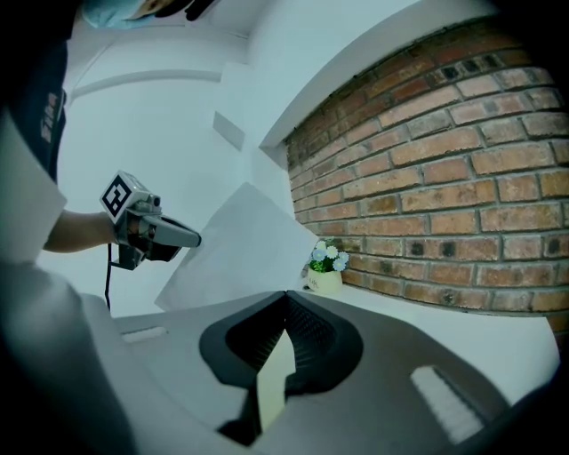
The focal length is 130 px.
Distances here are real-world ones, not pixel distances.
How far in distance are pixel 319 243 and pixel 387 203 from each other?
0.767 ft

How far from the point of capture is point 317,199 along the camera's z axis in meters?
0.53

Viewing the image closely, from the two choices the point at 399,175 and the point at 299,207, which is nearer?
the point at 399,175

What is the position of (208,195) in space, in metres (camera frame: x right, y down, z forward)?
(-0.401, -0.156, 0.622)

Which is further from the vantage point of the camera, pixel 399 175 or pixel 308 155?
pixel 308 155

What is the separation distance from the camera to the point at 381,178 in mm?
311

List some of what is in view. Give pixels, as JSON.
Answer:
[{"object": "folder", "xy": [238, 253]}]

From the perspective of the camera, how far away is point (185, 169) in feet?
1.85

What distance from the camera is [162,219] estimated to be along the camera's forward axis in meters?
0.19

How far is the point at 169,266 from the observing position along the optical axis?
0.50m

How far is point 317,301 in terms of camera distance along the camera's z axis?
0.273 feet

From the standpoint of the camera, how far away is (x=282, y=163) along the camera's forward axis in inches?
26.49

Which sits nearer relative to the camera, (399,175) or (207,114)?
(399,175)

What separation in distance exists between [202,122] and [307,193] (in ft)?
2.47

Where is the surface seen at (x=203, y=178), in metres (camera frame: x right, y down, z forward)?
(-0.434, -0.245, 0.610)

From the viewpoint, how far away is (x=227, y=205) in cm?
24.1

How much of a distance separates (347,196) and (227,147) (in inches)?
27.68

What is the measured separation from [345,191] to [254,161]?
0.45 meters
